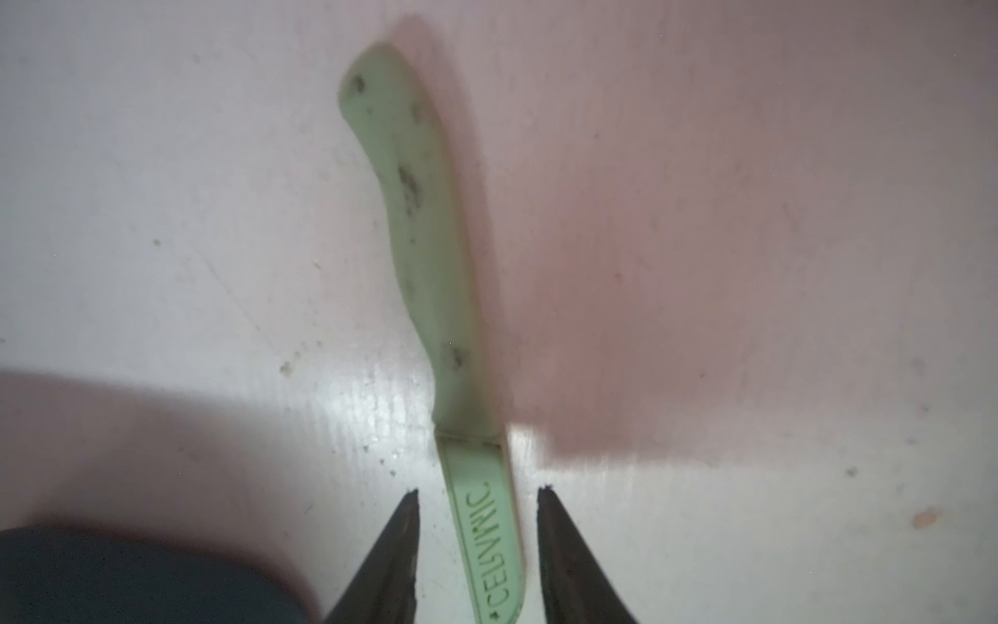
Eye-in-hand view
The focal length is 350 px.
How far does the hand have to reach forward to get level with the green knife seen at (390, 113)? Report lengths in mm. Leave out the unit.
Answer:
20
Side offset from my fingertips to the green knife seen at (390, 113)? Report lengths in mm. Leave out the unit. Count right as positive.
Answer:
-21
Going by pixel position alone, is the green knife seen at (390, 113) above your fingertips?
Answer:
yes
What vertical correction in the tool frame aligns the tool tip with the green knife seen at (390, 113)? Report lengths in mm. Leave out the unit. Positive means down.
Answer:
-90
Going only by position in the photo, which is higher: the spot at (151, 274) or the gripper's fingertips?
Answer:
the spot at (151, 274)
